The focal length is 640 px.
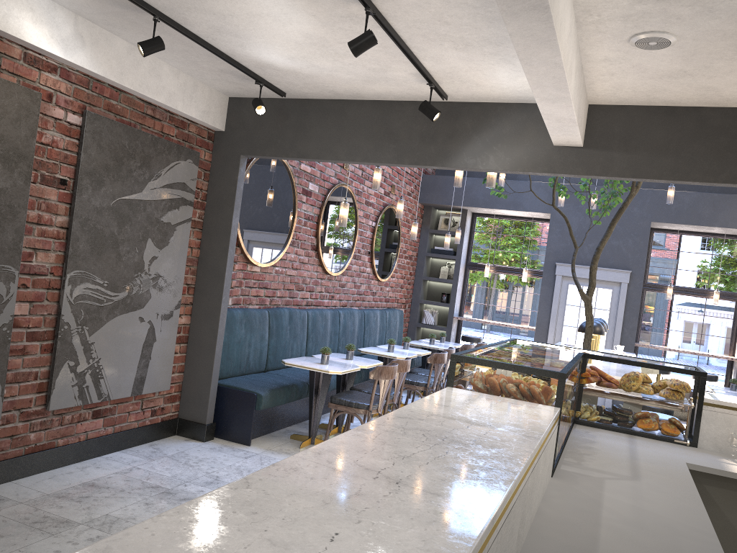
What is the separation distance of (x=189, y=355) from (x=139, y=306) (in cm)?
83

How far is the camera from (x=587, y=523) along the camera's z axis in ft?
7.28

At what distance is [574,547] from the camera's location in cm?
198

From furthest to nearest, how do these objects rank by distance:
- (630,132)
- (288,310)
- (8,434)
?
(288,310)
(630,132)
(8,434)

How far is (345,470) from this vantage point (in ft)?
4.82

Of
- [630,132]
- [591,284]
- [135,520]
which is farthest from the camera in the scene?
[591,284]

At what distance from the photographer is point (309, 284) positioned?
7.69 metres

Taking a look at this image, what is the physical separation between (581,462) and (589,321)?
107 inches

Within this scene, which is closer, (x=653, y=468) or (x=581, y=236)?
(x=653, y=468)

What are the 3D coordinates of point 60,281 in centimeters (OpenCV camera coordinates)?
(-207, 0, 428)

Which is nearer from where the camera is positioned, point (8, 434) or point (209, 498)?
point (209, 498)

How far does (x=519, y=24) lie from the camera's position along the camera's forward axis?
2.60 meters

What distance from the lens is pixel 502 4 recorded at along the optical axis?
2.44m

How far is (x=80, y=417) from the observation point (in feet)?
15.1

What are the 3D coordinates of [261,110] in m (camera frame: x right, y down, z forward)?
(-0.82, -1.32, 4.88)

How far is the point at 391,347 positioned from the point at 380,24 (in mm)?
4630

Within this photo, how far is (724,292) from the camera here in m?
10.0

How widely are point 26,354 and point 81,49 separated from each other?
6.53ft

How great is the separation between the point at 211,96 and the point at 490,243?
706 cm

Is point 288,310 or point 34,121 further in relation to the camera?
point 288,310

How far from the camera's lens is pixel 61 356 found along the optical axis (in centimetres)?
431

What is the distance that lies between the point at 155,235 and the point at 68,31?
159cm

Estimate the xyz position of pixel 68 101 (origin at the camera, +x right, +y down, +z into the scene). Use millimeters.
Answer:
(-1958, -1179, 4168)
